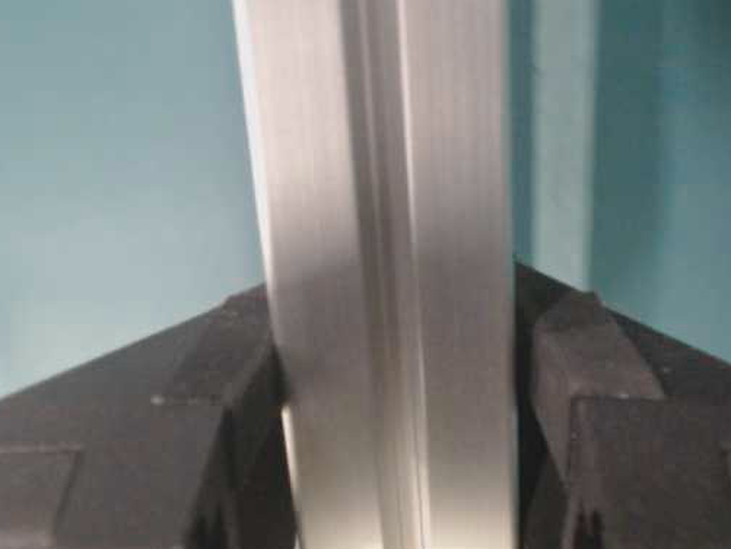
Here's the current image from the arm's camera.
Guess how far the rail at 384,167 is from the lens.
Roughly 4.4 inches
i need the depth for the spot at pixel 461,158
Roughly 4.3 inches
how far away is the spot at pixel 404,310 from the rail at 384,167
Roughly 0.7 inches
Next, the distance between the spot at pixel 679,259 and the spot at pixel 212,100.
Roughly 4.7 inches
